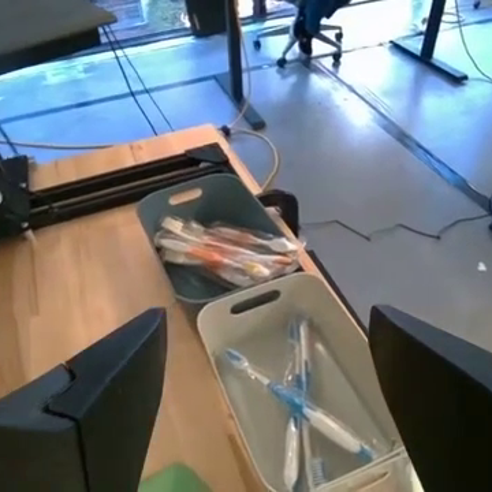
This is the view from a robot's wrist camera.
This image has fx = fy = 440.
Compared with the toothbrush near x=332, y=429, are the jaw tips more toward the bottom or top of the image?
top
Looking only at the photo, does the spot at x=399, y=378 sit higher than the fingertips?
no
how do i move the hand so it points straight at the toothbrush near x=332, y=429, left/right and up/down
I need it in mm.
74mm to the right; 227mm down
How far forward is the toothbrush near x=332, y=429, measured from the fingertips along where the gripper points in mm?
about 204mm
